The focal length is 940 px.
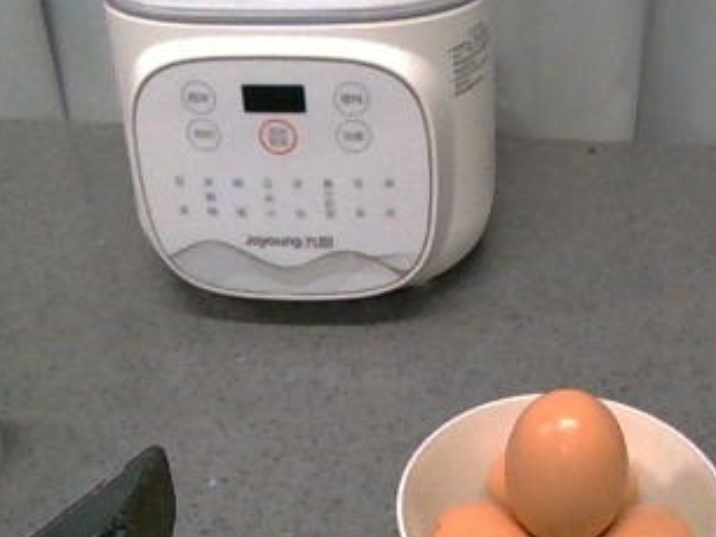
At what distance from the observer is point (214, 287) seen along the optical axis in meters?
0.500

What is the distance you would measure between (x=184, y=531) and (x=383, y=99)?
0.208 m

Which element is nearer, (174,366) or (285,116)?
(285,116)

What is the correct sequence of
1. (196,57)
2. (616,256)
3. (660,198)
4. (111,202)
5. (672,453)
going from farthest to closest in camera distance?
(111,202) → (660,198) → (616,256) → (196,57) → (672,453)

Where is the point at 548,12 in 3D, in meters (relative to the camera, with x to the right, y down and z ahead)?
(0.140, -0.188, 0.676)

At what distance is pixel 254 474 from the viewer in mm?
415

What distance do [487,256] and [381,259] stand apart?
0.106 meters

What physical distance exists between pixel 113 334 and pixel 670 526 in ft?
1.037

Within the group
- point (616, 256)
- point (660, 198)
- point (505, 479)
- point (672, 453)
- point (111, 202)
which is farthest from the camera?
point (111, 202)

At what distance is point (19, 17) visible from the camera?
75.4 centimetres

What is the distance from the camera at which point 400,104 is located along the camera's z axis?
17.21 inches

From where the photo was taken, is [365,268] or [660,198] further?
[660,198]

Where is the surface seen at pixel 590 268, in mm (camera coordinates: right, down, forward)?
(138, 0, 544)

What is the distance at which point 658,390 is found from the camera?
444 mm

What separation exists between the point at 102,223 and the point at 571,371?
331 millimetres

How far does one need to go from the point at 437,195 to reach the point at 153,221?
5.71 inches

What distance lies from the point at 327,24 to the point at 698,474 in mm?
255

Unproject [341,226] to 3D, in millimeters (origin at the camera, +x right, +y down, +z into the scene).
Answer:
(-7, -21, 471)

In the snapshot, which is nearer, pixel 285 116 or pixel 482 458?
pixel 482 458

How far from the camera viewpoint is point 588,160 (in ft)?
2.193

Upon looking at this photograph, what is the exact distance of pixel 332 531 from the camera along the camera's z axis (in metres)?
0.383

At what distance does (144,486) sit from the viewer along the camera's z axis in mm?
95

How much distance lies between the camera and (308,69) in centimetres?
43.2
